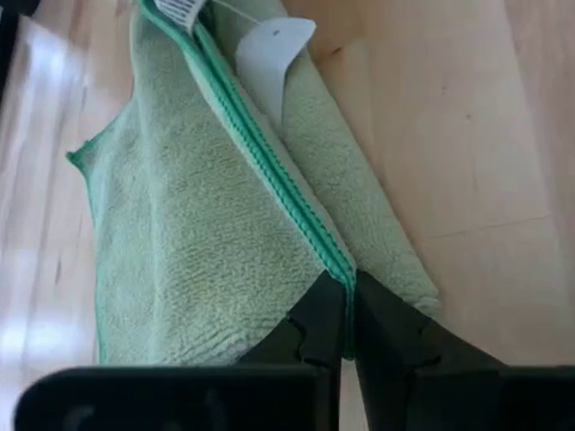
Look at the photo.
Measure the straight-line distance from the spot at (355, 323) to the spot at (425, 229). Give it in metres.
0.036 metres

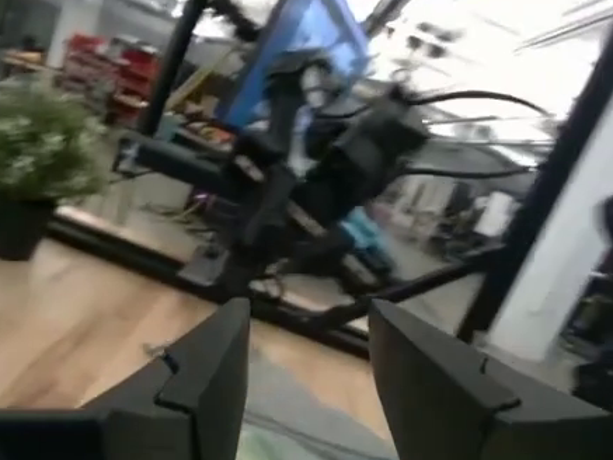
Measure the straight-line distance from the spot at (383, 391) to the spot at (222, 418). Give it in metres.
0.037 metres

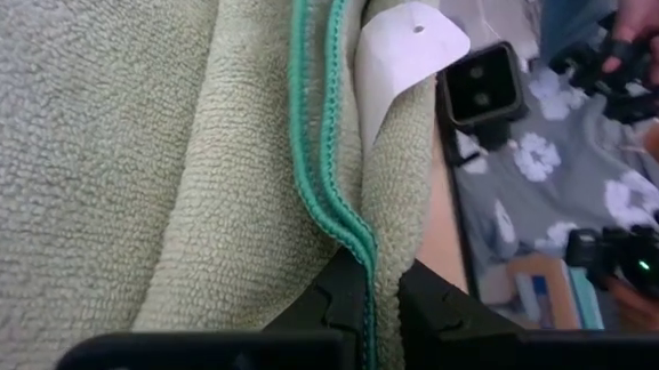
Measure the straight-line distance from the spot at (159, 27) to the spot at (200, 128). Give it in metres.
0.034 metres

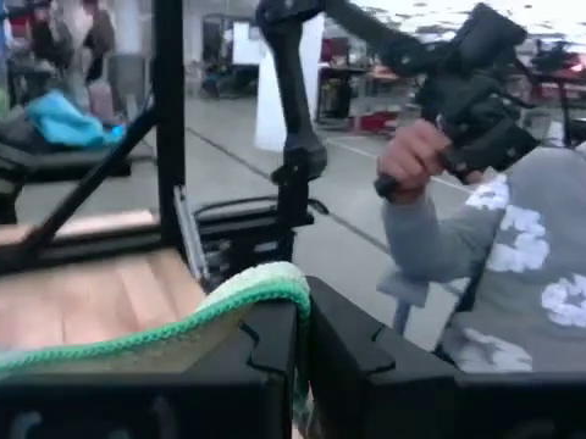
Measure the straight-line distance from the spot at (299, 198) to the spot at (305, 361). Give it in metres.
0.685 metres

